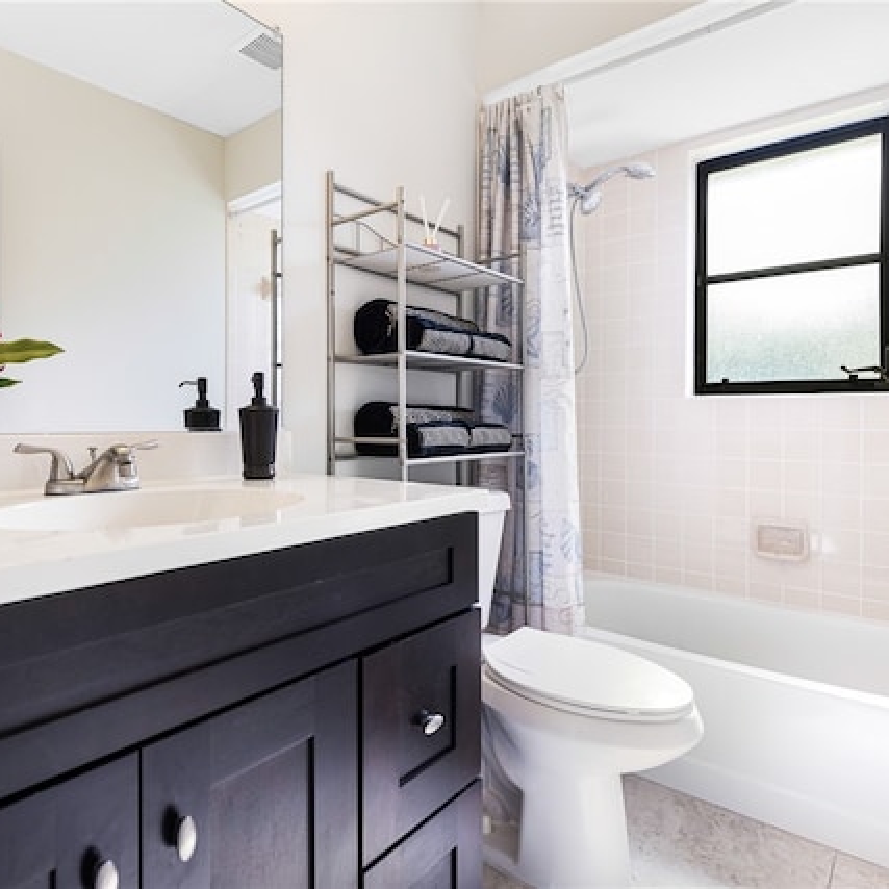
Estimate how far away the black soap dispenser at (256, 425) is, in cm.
127.4
